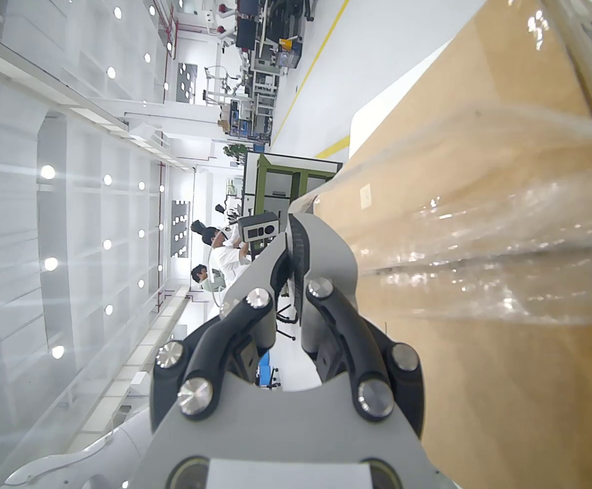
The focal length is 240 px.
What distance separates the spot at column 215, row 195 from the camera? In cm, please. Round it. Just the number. 660
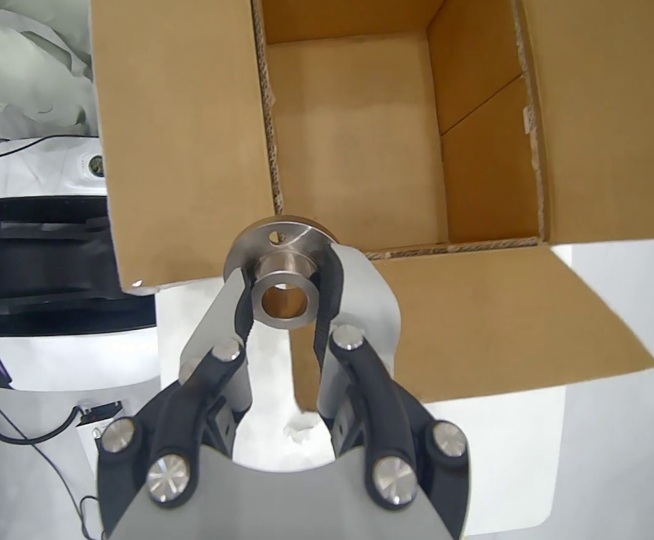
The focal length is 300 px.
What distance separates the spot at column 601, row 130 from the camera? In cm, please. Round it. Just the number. 23
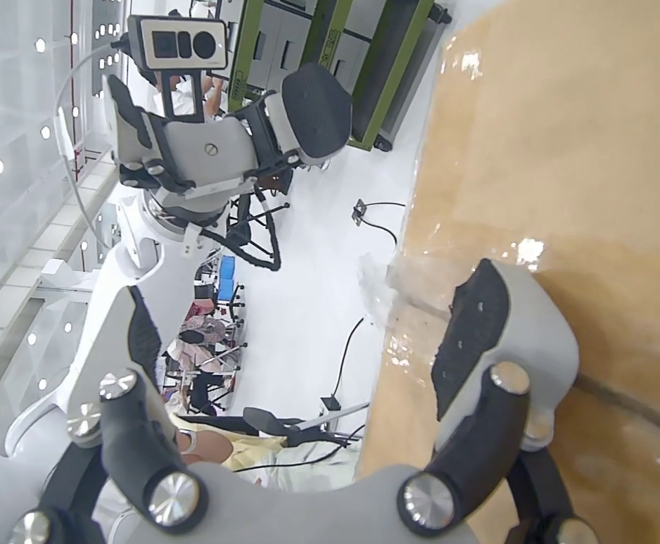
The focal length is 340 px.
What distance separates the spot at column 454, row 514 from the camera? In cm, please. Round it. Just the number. 5
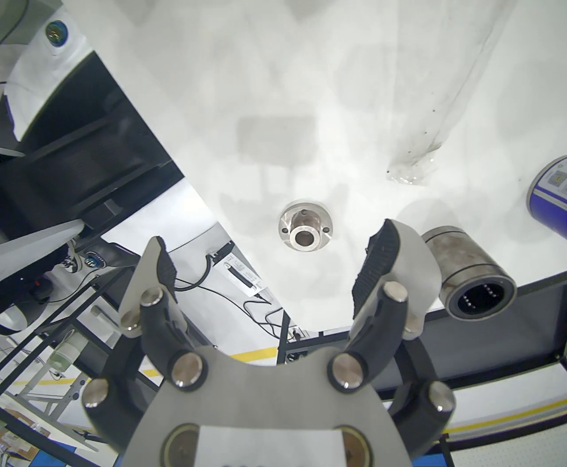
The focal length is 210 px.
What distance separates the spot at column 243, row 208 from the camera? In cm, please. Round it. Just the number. 23
